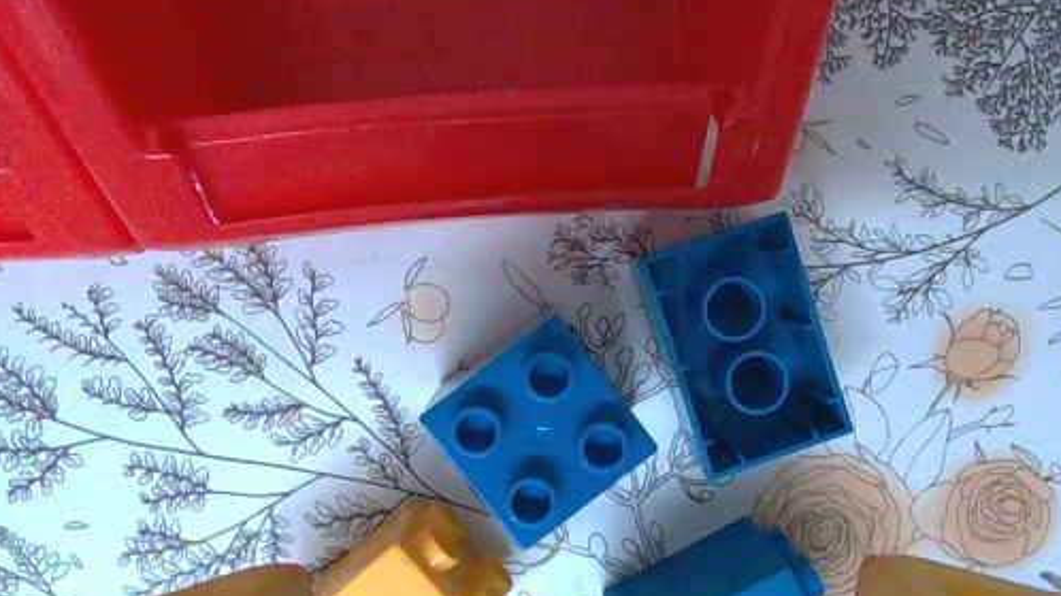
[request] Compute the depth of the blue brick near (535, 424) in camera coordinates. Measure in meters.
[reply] 0.151 meters.
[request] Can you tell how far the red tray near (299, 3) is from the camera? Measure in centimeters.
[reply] 17.8 centimeters.
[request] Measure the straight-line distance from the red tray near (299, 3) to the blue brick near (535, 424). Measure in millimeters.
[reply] 104 millimeters.
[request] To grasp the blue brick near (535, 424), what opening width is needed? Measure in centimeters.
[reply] 3.1 centimeters.
